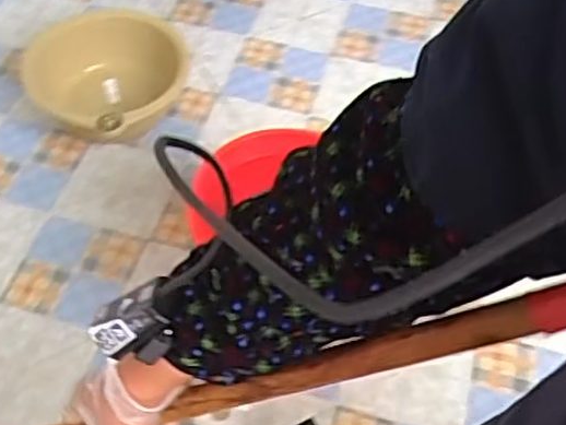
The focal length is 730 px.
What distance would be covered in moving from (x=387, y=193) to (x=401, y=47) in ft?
4.874

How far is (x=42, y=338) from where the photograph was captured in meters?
1.274

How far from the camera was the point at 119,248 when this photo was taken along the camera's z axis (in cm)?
139.8

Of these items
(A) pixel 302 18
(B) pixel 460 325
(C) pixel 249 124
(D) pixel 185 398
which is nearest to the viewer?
(B) pixel 460 325

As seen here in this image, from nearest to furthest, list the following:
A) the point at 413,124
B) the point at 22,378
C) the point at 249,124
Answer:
the point at 413,124, the point at 22,378, the point at 249,124

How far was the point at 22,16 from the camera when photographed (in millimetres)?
1785

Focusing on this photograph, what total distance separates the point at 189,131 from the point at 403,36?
1.923ft

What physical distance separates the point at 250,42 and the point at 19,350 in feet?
2.931

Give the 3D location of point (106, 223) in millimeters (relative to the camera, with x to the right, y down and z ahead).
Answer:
(-349, 22, 1434)

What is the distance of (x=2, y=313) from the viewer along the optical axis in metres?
1.302

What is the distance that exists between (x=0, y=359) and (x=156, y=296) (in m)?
0.911

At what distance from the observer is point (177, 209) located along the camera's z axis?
4.777 feet

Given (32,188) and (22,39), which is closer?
(32,188)

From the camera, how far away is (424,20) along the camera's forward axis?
1822mm

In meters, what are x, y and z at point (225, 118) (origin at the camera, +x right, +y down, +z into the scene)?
(-0.126, -0.206, 1.598)

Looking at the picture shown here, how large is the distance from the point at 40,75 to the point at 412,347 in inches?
53.79

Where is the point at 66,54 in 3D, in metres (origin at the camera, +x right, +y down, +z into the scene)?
(-0.478, -0.349, 1.591)

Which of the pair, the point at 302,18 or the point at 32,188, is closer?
the point at 32,188

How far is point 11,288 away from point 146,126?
0.423 m

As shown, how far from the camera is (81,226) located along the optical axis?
142.6 centimetres

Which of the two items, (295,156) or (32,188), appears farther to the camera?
(32,188)

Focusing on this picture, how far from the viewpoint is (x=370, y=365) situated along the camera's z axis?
0.432 m

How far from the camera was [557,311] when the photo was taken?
0.363 m
